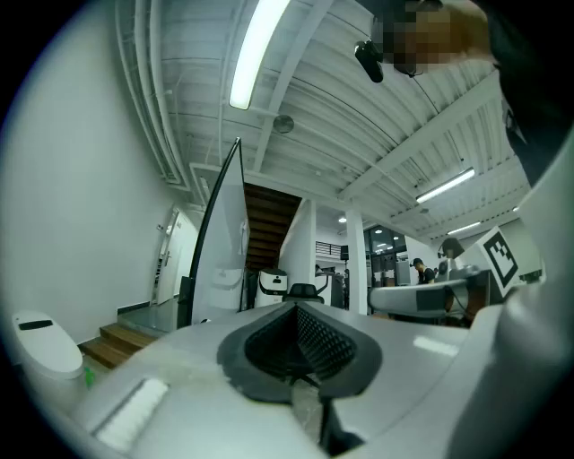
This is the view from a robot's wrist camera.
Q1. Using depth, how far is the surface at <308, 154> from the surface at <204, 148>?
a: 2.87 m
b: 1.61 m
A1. b: 1.61 m

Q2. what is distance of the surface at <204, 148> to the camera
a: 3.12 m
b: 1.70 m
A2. b: 1.70 m

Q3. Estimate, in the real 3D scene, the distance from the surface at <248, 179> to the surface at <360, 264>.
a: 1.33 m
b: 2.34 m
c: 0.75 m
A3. b: 2.34 m

